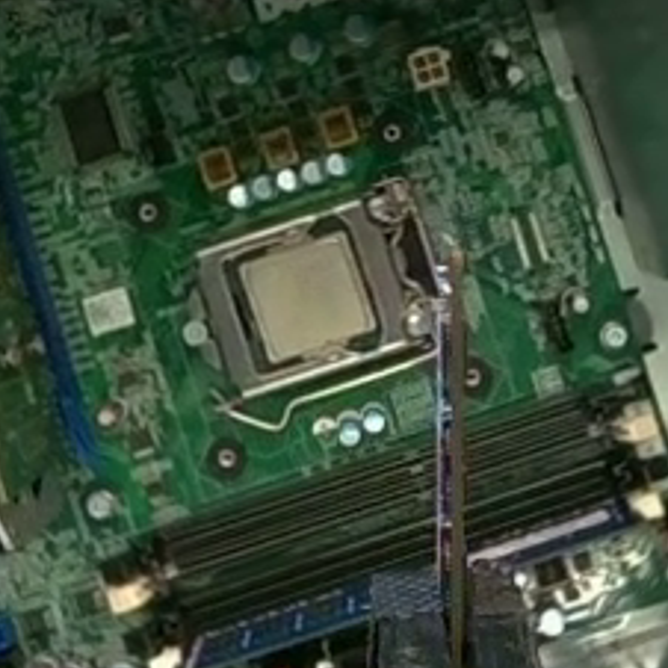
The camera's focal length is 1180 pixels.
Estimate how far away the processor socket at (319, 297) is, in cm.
33.6
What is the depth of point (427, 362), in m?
0.34
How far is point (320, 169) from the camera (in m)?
0.34
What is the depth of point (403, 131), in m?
0.34
